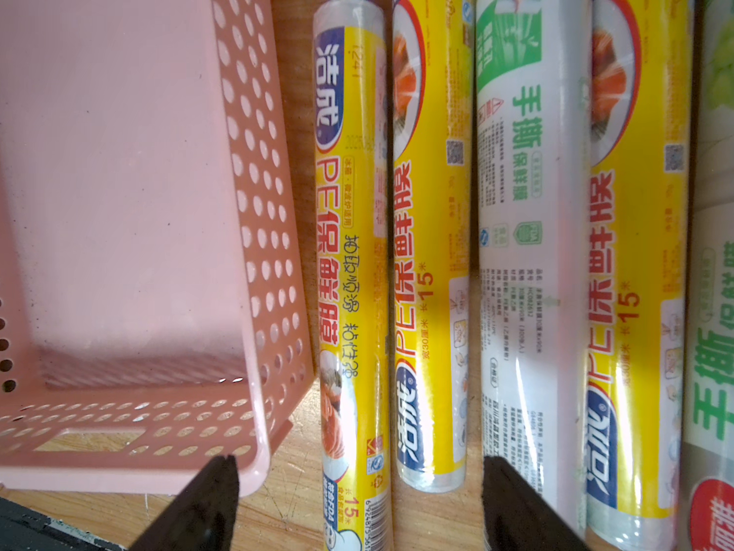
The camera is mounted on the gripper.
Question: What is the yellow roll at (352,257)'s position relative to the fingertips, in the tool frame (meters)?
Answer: 0.009 left, 0.026 up, 0.098 forward

